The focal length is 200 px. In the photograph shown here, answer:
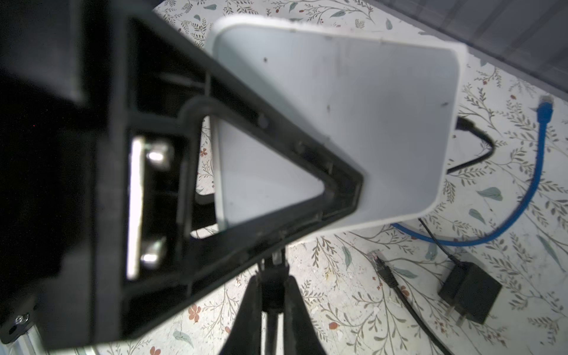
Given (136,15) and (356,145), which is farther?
(356,145)

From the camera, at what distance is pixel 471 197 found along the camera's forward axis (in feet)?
0.908

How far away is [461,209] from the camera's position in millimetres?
273

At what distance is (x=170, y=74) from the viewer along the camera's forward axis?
0.042 meters

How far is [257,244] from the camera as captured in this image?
0.202 ft

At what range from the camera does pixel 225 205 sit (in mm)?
66

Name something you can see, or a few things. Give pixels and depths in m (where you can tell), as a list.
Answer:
- black power adapter (470,292): 0.222 m
- blue cable (539,170)
- small black plug (273,264)
- white switch (338,107): 0.072 m

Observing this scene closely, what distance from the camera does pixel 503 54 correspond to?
0.359m

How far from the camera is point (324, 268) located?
26.3cm

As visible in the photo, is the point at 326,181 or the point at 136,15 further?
the point at 326,181

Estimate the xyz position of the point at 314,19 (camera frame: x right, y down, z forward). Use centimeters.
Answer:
(8.4, -30.0, 41.4)

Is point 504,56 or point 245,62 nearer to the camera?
point 245,62

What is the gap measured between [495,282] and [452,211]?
0.082m

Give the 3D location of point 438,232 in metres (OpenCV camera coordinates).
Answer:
(0.220, 0.075, 0.266)

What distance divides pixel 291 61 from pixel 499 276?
0.361 meters

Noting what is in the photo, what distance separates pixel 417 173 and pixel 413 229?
23.3 cm

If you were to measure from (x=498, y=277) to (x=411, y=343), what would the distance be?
13.4cm

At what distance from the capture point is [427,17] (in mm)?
401
